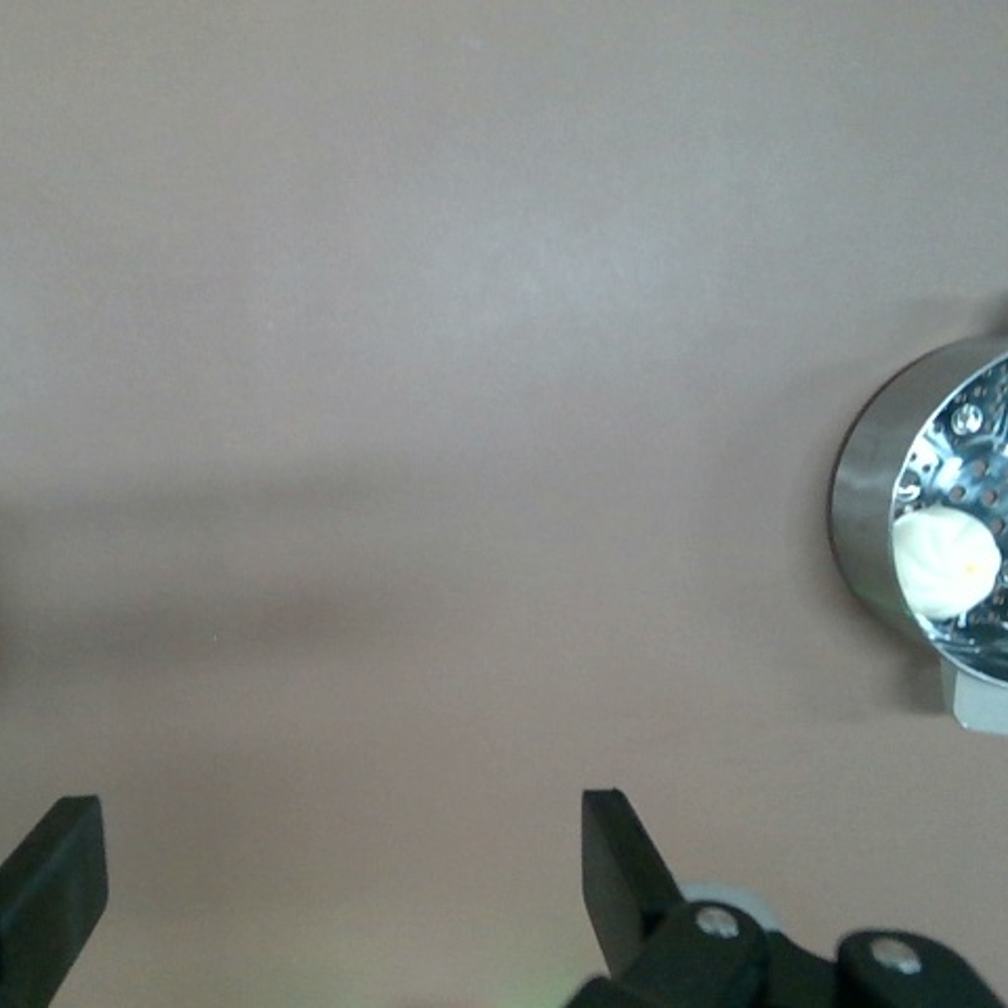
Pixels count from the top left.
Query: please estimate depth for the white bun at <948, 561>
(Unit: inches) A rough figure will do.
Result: About 22 in.
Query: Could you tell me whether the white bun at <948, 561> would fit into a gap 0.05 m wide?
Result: No.
